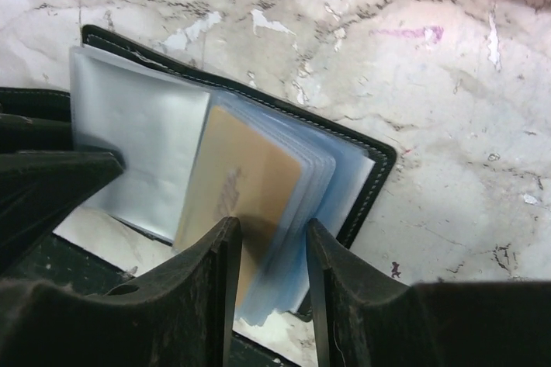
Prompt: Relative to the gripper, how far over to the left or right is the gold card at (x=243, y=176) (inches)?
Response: Best guess: 0.5 in to the left.

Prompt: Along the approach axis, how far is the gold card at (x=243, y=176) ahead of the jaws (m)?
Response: 0.016 m forward.

